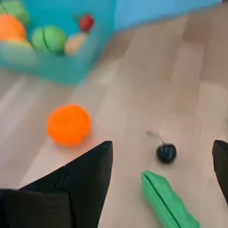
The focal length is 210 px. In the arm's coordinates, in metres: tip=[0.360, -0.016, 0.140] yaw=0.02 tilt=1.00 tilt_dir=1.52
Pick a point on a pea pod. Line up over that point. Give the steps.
Pea pod: pixel (169, 200)
Going straight down, the gripper lands at: (136, 211)
Error right in the picture ≈ 0.031 m
Error up in the picture ≈ 0.005 m
Picture right, in the arm's axes = (cos(yaw), sin(yaw)) = (cos(0.02), sin(0.02)) = (1.000, 0.020)
Picture up, in the arm's axes = (-sin(yaw), cos(yaw)) = (-0.020, 1.000)
Move = error right × picture right + error up × picture up = 0.031 × (1.000, 0.020) + 0.005 × (-0.020, 1.000) = (0.031, 0.006) m
Goal = tip + move = (0.360, -0.016) + (0.031, 0.006) = (0.391, -0.010) m
Distance to move = √(0.031² + 0.006²) = 0.032 m
Lined up before the move (within 0.02 m)? 0.032 ≥ 0.02, so no
